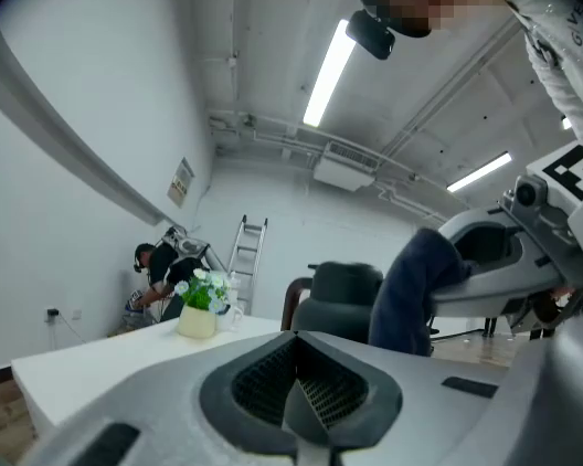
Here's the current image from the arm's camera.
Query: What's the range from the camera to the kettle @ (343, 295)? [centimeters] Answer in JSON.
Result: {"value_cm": 16.9}
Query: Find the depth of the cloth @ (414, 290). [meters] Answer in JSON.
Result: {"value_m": 0.080}
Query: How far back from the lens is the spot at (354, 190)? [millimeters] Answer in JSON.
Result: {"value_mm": 3050}
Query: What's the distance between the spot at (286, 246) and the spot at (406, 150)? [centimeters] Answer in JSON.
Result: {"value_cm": 268.4}
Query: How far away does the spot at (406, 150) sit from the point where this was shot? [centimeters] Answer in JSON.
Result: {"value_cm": 244.5}
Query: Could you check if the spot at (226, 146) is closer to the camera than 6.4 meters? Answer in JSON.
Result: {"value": true}
